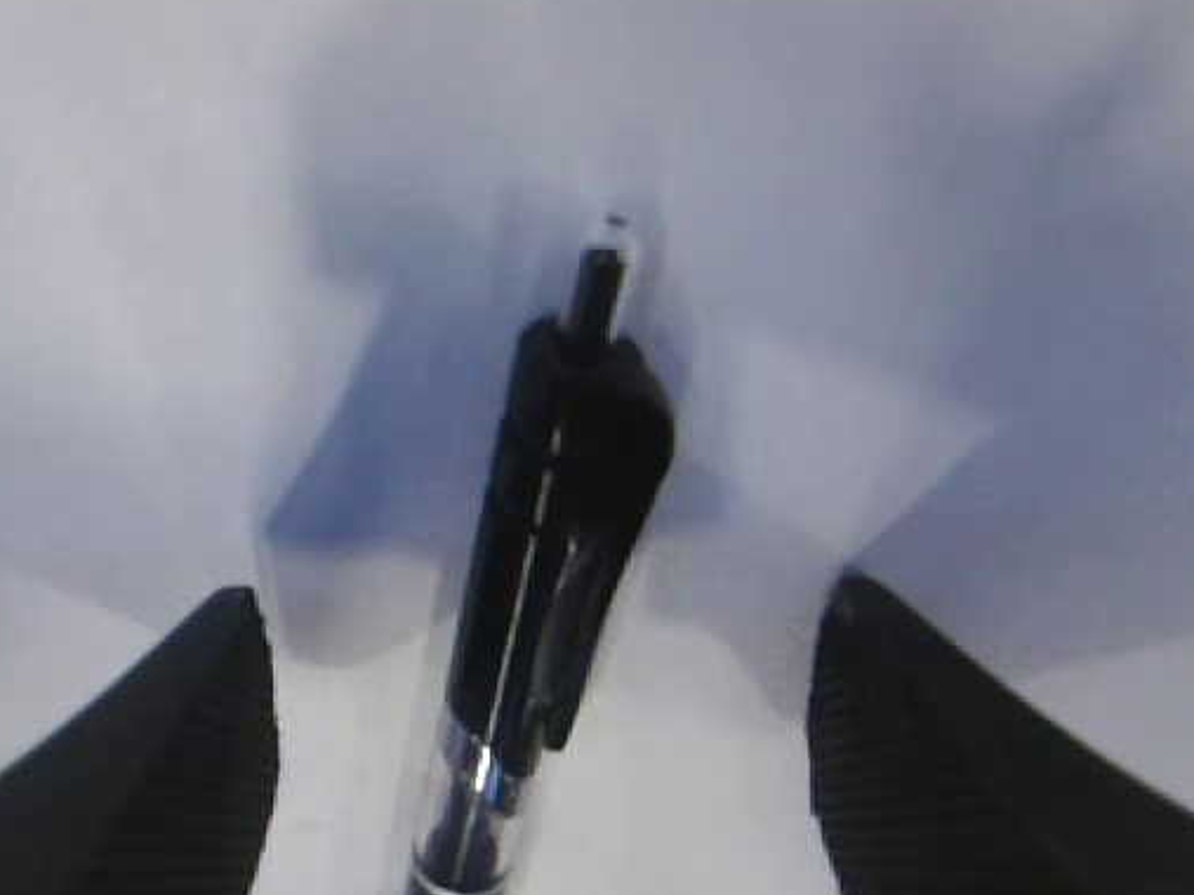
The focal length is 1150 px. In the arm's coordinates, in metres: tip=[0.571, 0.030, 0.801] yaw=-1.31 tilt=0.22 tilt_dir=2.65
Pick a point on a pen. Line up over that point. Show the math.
Pen: at (538, 604)
Where the gripper would land: (534, 616)
Gap right in the picture ≈ 0.001 m
Gap up in the picture ≈ 0.008 m
Picture right, in the arm's axes = (cos(yaw), sin(yaw)) = (cos(-1.31), sin(-1.31)) = (0.258, -0.966)
Picture up, in the arm's axes = (-sin(yaw), cos(yaw)) = (0.966, 0.258)
Move = gap right × picture right + gap up × picture up = 0.001 × (0.258, -0.966) + 0.008 × (0.966, 0.258) = (0.008, 0.001) m
New position = tip + move = (0.571, 0.030) + (0.008, 0.001) = (0.579, 0.031) m
Distance to move = √(0.008² + 0.001²) = 0.008 m
Lined up already (within 0.02 m)? 0.008 < 0.02, so yes
